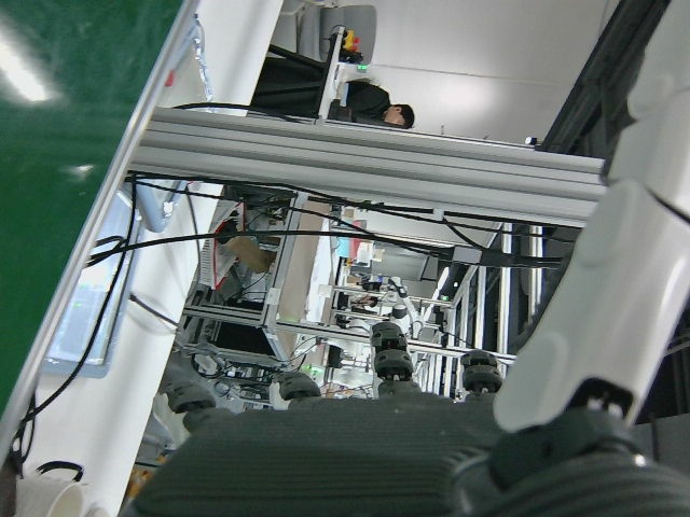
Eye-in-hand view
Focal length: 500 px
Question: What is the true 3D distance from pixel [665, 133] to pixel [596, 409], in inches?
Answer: roughly 2.9 inches

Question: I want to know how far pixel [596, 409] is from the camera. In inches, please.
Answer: roughly 4.3 inches

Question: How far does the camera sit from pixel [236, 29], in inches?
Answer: roughly 47.3 inches

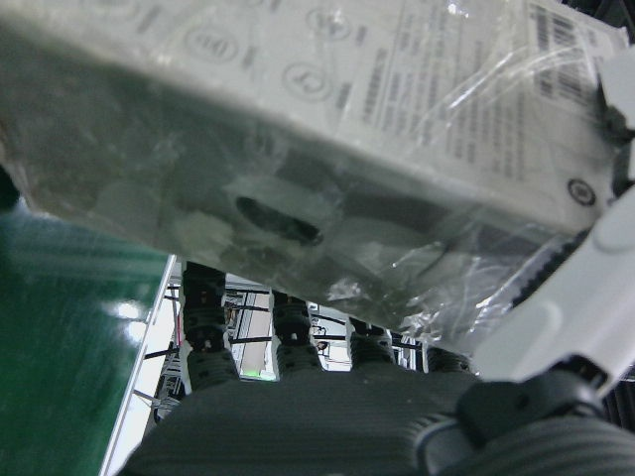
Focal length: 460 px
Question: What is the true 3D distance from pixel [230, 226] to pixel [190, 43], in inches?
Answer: roughly 1.7 inches

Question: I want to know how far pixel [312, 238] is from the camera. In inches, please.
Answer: roughly 4.4 inches

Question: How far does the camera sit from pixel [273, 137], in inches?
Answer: roughly 3.4 inches

